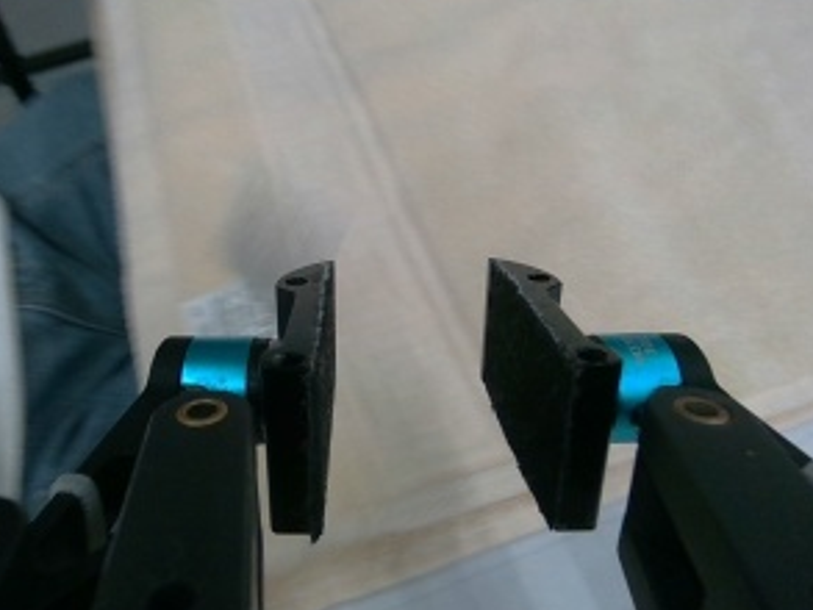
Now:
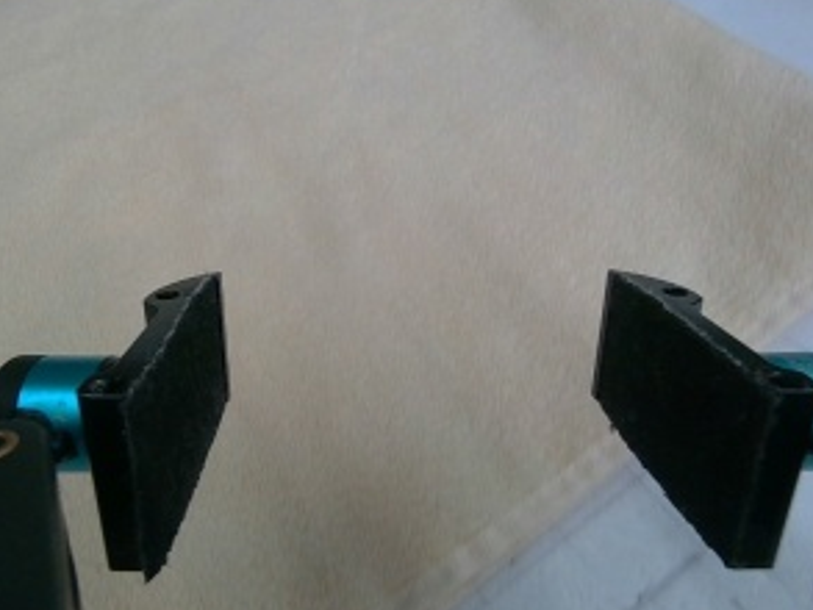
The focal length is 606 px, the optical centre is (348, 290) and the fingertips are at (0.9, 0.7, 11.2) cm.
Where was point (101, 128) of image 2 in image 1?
[525, 12]
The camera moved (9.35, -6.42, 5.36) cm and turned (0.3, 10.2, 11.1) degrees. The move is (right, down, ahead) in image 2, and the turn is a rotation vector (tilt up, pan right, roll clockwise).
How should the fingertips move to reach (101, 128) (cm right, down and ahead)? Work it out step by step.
Same point in image 1: (525, 12)
Lens distortion: small
Corrected for the turn = (525, 12) rotated by (-0.3, -10.2, -11.1) degrees = (359, 6)
Disparity in x = 359 - 101 = 258 px
Pixels from centre = 359 - 348 = 11 px
Depth = (focal length * move right - pixels from centre * move ahead) / disparity = (606 * 9.35 - 11 * 5.36) / 258 = (5666.1 - 58.96) / 258 = 5607.14 / 258 = 21.7 cm
Right of the camera = (x - centre x) * depth / focal length = (101 - 348) * 21.7 / 606 = -8.8 cm
Down from the camera = (y - centre y) * depth / focal length = (128 - 290) * 21.7 / 606 = -5.8 cm
From the fingertips = (right, down, depth) - fingertips = (-8.8, -5.8, 21.7) - (0.9, 0.7, 11.2) = (-9.7, -6.5, 10.5) cm
Would the fingertips close on that exact spot? no
